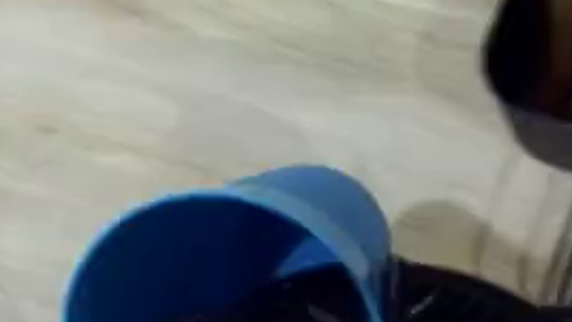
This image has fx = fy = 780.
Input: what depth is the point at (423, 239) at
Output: 42.7 cm
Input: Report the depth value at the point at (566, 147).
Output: 33.6 cm
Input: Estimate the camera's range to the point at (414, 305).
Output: 16.2 cm
